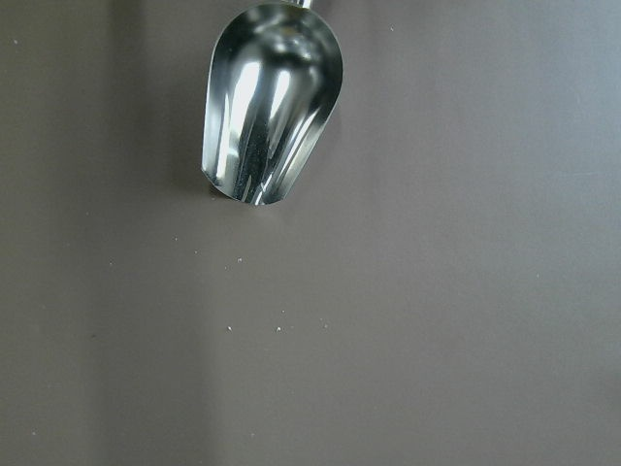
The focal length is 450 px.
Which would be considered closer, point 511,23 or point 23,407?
point 23,407

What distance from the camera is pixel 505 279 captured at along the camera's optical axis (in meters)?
0.374

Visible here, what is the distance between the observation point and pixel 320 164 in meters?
0.365

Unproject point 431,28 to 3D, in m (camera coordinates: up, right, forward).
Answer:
(0.168, 0.099, 0.372)

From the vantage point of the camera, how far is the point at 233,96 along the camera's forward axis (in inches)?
13.10

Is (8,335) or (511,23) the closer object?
(8,335)

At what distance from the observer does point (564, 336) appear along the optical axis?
377 millimetres

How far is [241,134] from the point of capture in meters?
0.340

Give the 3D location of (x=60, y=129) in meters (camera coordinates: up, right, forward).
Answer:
(0.080, -0.197, 0.352)

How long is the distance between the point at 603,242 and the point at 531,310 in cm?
8.5

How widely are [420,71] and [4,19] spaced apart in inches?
13.13

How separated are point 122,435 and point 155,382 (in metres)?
0.049

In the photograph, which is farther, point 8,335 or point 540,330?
point 540,330

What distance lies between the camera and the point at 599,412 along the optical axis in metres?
0.379

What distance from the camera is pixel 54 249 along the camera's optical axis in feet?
1.151

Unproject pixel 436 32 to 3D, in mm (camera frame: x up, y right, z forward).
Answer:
(165, 103, 372)

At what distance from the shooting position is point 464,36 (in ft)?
1.226

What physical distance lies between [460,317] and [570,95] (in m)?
0.210

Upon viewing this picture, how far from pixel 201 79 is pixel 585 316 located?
374mm

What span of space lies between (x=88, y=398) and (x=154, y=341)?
0.067m

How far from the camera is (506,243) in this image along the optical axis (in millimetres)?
375
